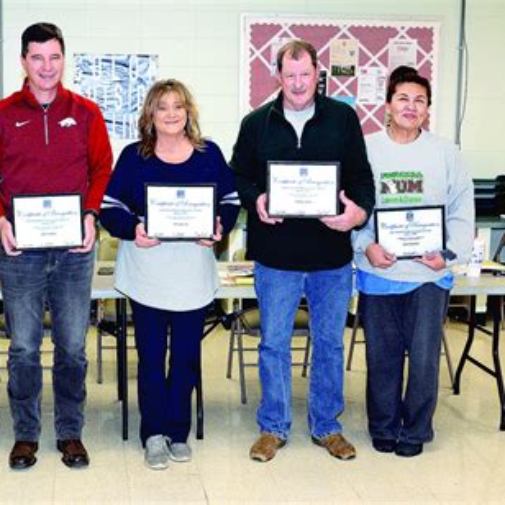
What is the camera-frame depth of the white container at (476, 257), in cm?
446.9
